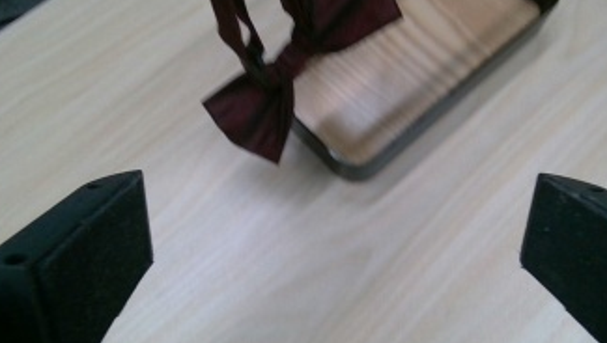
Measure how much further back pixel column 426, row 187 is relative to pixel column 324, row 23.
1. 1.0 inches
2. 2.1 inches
2
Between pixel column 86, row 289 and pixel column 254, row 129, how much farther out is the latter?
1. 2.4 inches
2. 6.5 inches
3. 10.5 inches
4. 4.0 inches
2
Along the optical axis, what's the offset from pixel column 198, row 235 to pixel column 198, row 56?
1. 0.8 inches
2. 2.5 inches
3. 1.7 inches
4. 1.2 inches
2
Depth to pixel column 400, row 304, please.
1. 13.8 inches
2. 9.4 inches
2
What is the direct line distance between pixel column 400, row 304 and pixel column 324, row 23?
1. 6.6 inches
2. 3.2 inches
1
